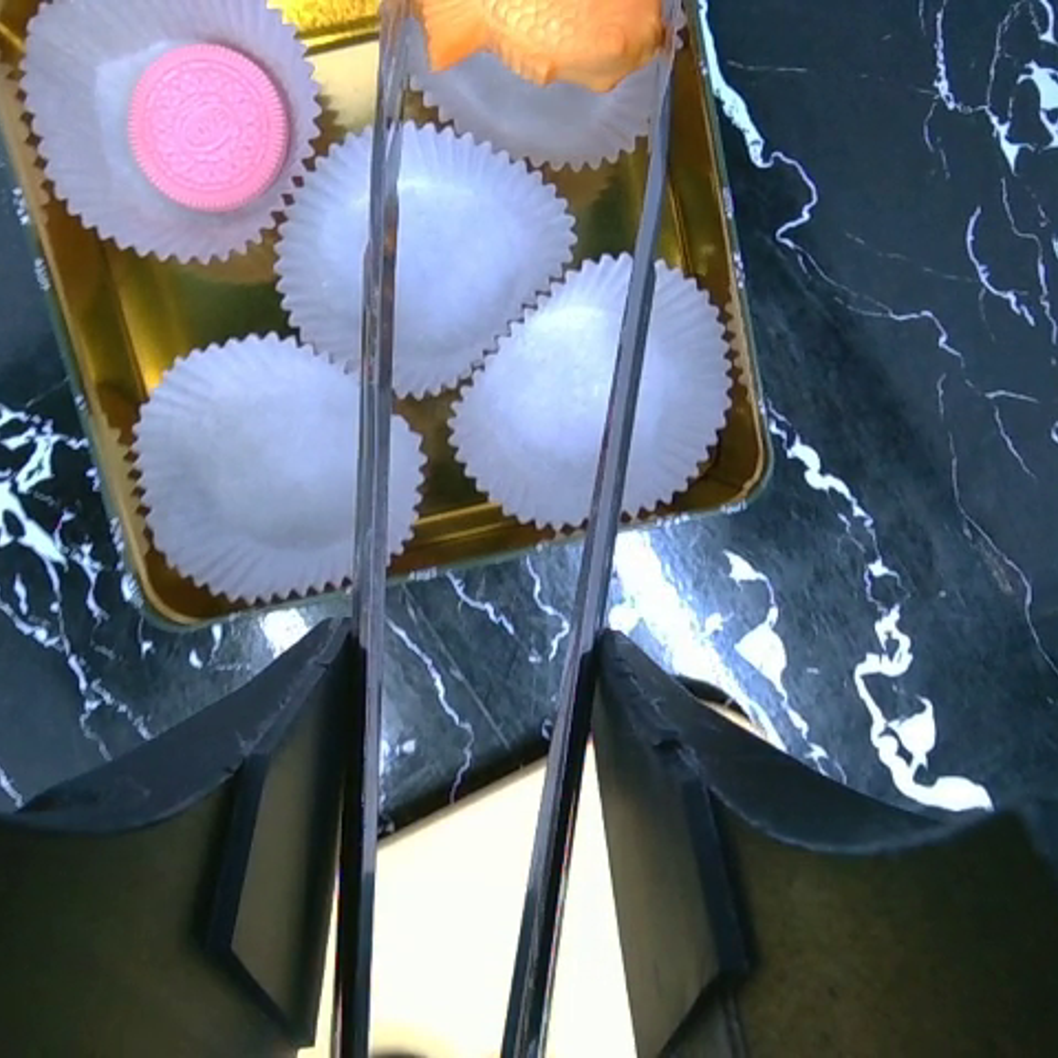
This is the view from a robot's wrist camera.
<question>Is the width of the pink cookie at pixel x=208, y=115 above 6.3 cm?</question>
<answer>Nope.</answer>
<question>For the log: distance between the white paper cup at pixel x=247, y=430 and the yellow tray at pixel x=135, y=309? Use centimeters. Number only.</question>
<answer>5.1</answer>
